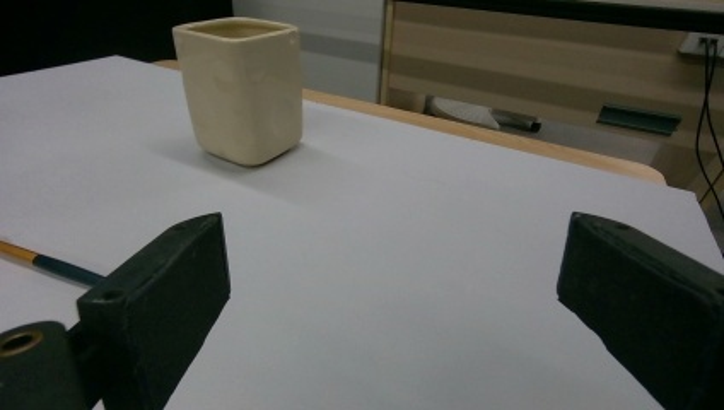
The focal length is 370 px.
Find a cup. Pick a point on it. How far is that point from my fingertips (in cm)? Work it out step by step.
Where the fingertips would meet: at (390, 226), depth ≈ 11.2 cm
Cup: at (239, 89), depth ≈ 27.9 cm
Ahead = object depth - fingertip depth = 27.9 - 11.2 = 16.7 cm
Right of the fingertips ≈ -10.0 cm
Down from the fingertips ≈ -9.3 cm
Straight-line distance = sqrt(ahead^2 + right^2 + down^2) = sqrt(16.7^2 + (-10.0)^2 + (-9.3)^2) = 21.6 cm
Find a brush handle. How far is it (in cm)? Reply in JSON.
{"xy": [46, 260], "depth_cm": 21.1}
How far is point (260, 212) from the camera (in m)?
0.271
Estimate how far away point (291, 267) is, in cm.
22.6
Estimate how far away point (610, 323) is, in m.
0.079
